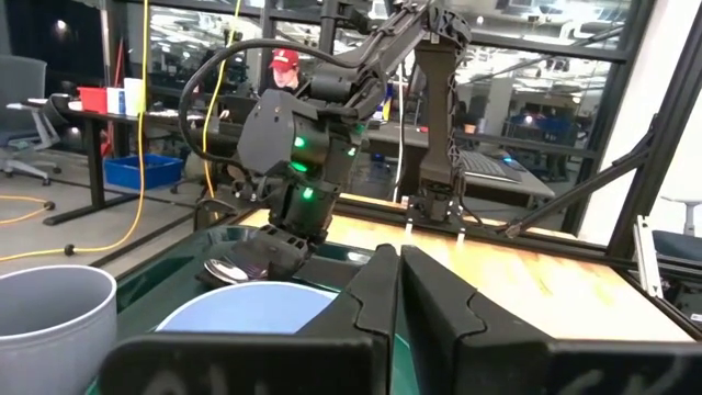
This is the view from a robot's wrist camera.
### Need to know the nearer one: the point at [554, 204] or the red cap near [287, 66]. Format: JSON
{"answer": "point at [554, 204]"}

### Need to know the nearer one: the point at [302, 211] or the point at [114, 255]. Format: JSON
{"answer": "point at [302, 211]"}

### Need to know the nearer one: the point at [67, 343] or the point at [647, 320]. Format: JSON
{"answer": "point at [67, 343]"}

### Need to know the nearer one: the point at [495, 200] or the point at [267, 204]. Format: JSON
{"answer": "point at [267, 204]"}

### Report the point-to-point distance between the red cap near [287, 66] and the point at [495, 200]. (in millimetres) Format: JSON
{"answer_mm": 1788}

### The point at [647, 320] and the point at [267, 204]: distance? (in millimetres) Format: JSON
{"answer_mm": 564}

